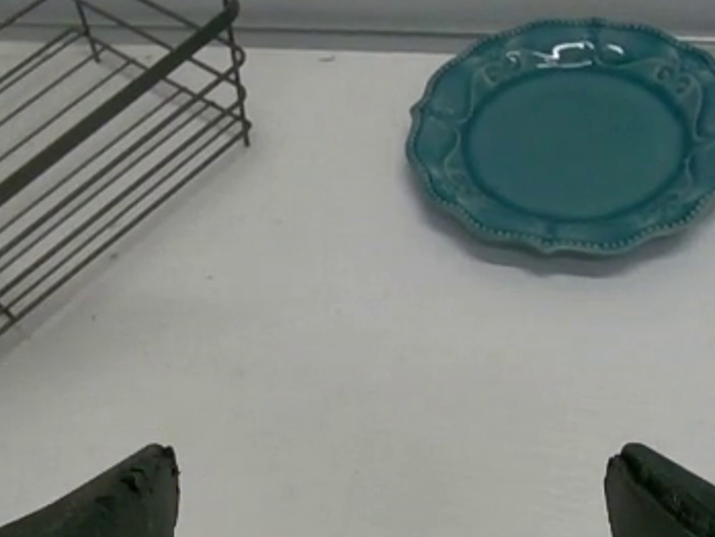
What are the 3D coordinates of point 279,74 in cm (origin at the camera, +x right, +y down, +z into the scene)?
(-5.5, -13.8, 59.8)

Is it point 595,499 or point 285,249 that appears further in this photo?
point 285,249

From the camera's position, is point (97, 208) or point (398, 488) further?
point (97, 208)

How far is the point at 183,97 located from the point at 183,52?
0.527ft

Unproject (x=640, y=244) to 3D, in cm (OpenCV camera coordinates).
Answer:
(15.8, -1.3, 44.6)

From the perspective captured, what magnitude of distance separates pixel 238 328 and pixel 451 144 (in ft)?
0.566

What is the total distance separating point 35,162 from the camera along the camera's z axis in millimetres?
412

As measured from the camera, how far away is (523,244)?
1.514 feet

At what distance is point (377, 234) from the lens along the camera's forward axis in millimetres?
486

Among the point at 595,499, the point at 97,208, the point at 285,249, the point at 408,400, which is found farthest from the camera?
the point at 97,208

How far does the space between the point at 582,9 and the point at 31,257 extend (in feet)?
1.382

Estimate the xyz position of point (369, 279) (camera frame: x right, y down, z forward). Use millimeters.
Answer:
(7, 7, 465)

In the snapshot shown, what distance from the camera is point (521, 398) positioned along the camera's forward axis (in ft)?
1.313

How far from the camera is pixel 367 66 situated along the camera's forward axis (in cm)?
58.5

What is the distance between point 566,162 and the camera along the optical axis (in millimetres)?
485

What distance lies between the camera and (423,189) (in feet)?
1.650

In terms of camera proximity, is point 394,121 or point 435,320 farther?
point 394,121

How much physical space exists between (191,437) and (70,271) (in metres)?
0.150

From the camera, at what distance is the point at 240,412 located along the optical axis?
0.425 m

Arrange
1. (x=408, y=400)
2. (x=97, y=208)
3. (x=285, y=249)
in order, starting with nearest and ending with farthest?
(x=408, y=400) → (x=285, y=249) → (x=97, y=208)

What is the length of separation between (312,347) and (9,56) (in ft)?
1.323

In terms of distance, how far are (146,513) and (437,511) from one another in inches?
10.39

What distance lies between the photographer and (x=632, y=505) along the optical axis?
0.128 meters
